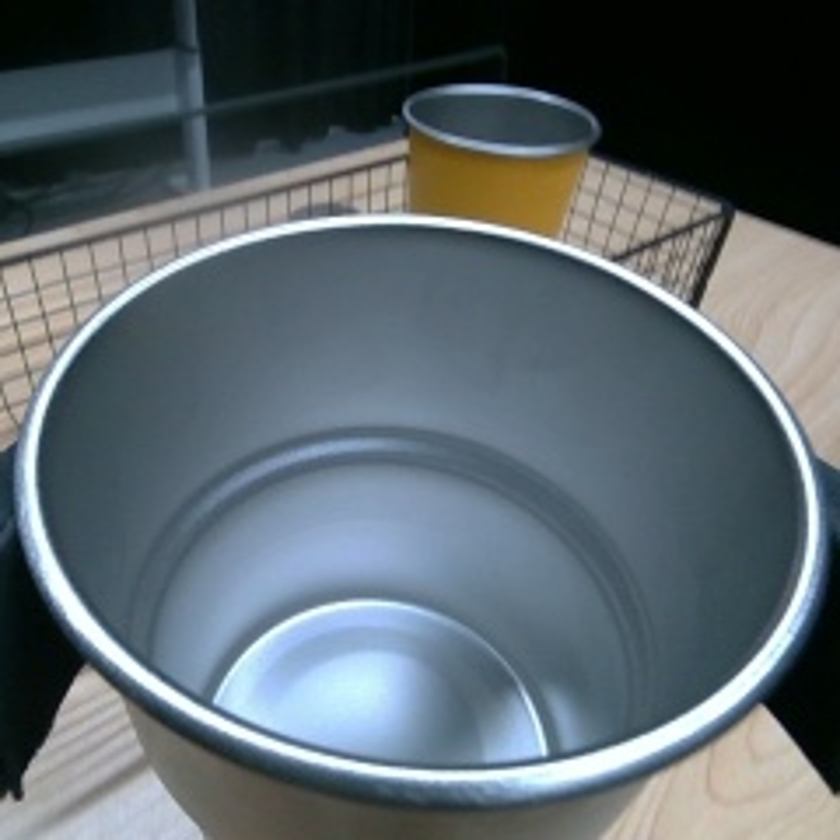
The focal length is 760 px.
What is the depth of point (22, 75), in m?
1.620
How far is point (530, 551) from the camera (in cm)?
11.9
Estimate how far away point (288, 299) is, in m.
0.094
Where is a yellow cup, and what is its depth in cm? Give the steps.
Position in the image: (463, 173)
Edge pixels: (412, 140), (581, 170)
Span in the image = √((581 − 412)² + (170 − 140)²) = 172 px
True span ≈ 7.1 cm
Depth = focal length × true span ÷ span in the image = 760 × 7.1 ÷ 172 = 31.4 cm
